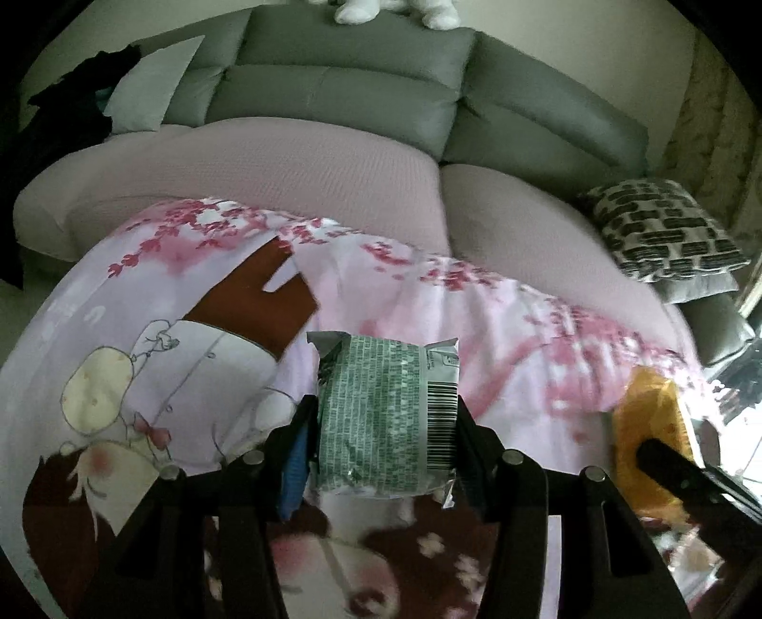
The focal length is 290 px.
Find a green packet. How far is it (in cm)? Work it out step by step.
Position in the image: (387, 396)
Edges: (318, 412), (456, 418)
Size in the image = √((456 − 318)² + (418 − 412)²) = 138 px
Physical size ≈ 4.9 cm
Depth = focal length × physical size ÷ size in the image = 290 × 4.9 ÷ 138 = 10.3 cm
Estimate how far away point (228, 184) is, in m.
0.340
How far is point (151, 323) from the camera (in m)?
0.159
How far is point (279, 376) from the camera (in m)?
0.166
